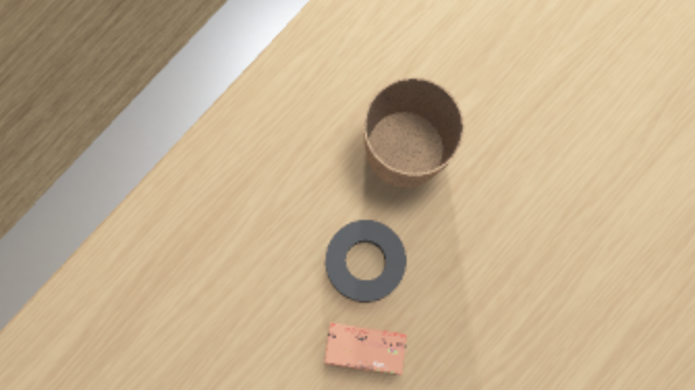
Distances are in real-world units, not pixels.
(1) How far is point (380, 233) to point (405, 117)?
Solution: 4 inches.
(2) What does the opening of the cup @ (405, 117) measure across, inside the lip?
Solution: 3 inches.
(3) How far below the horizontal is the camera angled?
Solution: 81 degrees.
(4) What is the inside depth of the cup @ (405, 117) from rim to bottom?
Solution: 4 inches.
